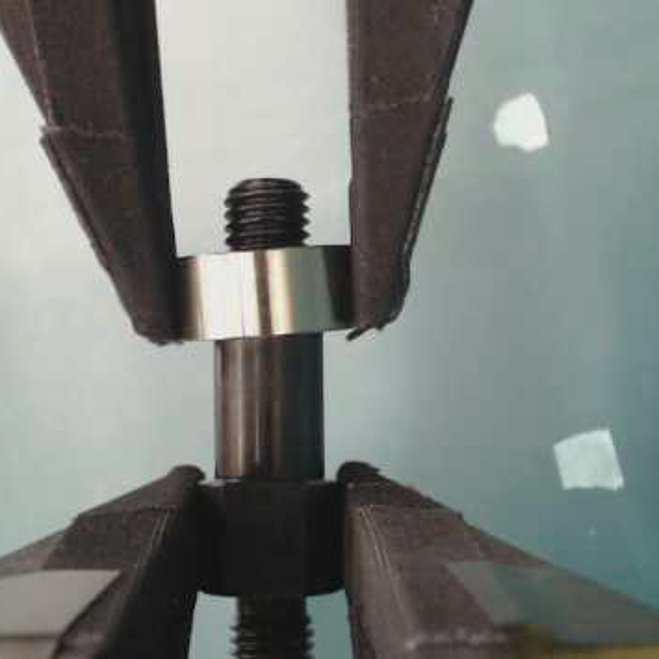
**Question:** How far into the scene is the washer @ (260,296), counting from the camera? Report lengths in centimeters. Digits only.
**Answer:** 15.7

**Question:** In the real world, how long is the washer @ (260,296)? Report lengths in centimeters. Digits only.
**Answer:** 2.0

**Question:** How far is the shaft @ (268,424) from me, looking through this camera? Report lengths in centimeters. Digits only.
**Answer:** 16.1

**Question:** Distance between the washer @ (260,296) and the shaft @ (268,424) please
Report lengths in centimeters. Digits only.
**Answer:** 1.7

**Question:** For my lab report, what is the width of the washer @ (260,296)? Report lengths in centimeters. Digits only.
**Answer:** 1.1

